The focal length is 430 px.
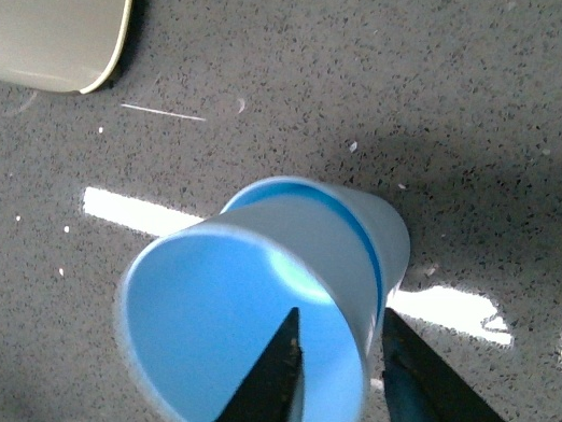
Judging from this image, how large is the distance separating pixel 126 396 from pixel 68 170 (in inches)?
7.11

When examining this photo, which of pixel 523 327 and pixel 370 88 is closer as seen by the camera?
pixel 523 327

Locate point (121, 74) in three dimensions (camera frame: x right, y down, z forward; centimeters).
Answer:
(-11.4, -9.7, 31.2)

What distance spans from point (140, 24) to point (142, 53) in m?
0.020

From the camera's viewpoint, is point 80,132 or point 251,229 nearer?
point 251,229

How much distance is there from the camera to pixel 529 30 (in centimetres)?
18.7

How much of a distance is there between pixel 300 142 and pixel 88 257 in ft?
0.655

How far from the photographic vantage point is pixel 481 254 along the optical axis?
0.655ft

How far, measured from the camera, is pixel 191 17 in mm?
280

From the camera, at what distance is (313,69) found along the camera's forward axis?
239 mm

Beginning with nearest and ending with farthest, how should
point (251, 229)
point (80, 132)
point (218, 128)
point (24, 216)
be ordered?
point (251, 229)
point (218, 128)
point (80, 132)
point (24, 216)

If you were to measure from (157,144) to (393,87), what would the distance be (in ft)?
0.537

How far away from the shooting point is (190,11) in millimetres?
280

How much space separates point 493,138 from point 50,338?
0.368 metres

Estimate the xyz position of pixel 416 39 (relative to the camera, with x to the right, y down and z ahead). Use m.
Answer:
(0.067, -0.085, 0.211)

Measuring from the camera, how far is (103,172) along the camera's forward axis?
1.063 feet

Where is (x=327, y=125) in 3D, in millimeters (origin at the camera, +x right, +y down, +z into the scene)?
(26, -47, 236)

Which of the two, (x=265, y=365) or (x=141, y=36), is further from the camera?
(x=141, y=36)

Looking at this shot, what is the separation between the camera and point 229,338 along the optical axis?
0.161m

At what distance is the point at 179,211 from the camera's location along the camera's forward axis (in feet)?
0.953

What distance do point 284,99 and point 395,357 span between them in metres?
0.190

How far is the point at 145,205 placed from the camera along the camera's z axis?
12.00 inches

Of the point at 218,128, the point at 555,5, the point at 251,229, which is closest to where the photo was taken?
the point at 251,229
